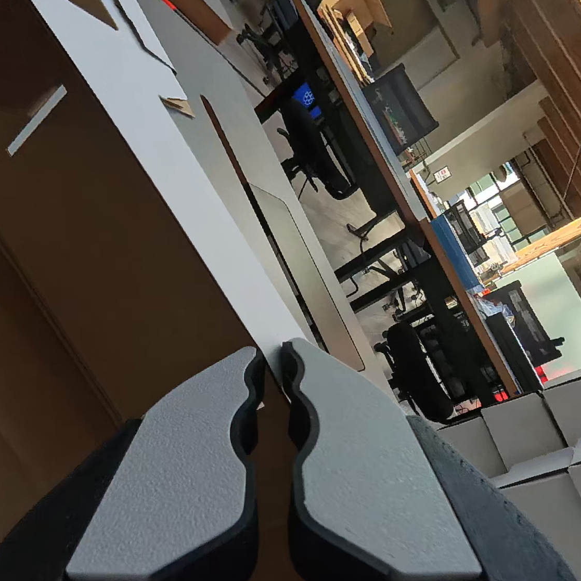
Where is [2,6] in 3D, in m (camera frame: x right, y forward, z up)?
(-0.089, 0.146, 0.085)

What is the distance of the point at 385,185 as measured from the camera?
1872 mm

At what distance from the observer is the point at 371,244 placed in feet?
16.497

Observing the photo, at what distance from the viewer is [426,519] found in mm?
66

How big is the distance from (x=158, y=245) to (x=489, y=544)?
0.133 metres

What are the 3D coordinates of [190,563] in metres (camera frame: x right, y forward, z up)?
(-0.015, 0.058, -0.042)

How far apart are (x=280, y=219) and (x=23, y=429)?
0.437 meters

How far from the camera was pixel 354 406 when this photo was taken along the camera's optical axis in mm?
96

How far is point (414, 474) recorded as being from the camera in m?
0.076

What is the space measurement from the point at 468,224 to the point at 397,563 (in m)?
4.039

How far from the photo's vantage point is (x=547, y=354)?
2.130 metres

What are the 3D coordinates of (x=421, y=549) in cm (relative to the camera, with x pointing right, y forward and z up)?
(2.1, 6.1, -4.1)

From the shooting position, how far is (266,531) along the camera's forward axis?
127 mm

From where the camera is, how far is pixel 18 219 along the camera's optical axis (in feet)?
0.603

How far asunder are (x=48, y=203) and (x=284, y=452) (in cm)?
13.6

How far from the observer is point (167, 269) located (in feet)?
0.506
